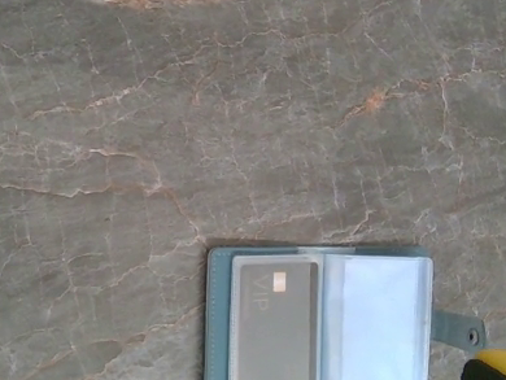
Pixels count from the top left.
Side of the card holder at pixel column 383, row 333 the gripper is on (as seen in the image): left
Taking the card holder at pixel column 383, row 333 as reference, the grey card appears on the left side in the photo.
